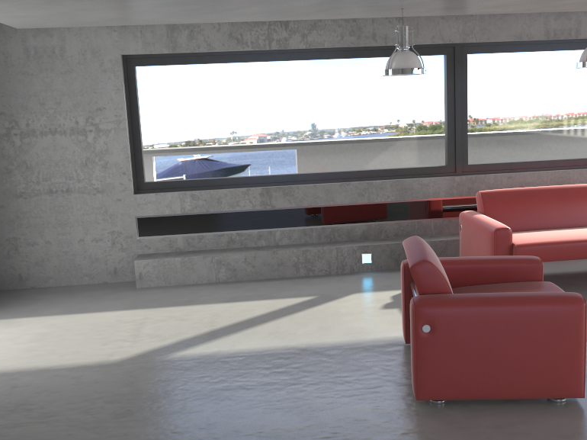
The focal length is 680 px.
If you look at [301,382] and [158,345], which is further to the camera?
[158,345]

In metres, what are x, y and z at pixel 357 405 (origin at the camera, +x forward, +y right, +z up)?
(4.22, 0.40, -1.16)

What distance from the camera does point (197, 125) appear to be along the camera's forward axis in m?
7.53

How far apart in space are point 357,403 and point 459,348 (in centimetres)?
73

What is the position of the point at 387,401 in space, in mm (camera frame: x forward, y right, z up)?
(4244, 593, -1141)

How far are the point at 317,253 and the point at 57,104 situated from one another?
10.4ft

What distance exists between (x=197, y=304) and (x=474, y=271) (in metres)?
2.82

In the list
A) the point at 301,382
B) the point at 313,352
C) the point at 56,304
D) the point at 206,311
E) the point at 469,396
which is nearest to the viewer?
the point at 469,396

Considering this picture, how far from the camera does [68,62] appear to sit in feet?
23.5

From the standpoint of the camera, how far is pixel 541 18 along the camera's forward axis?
7465mm

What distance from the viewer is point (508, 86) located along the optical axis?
7715 mm

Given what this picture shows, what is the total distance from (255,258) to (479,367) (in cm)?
367

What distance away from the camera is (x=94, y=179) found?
24.3 feet

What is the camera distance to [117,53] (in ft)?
23.6

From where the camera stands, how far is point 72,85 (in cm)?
722

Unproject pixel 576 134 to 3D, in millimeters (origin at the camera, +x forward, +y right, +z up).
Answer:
(7874, 3352, 1011)

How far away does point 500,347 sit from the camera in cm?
401

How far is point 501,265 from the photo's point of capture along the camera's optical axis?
493 centimetres

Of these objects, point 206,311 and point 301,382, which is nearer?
point 301,382

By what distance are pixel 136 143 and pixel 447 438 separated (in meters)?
4.96

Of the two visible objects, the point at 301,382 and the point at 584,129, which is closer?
the point at 301,382

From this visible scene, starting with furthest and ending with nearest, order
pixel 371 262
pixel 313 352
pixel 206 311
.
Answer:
pixel 371 262, pixel 206 311, pixel 313 352

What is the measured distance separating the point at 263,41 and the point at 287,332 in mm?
3319
